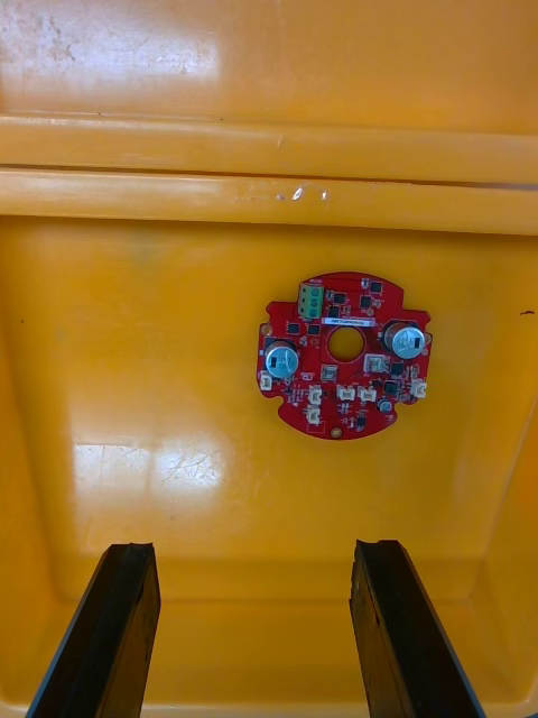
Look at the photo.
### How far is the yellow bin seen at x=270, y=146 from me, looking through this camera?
14.3 cm

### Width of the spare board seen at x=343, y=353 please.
9.0 cm

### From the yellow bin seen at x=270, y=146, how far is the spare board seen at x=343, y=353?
12.2 cm

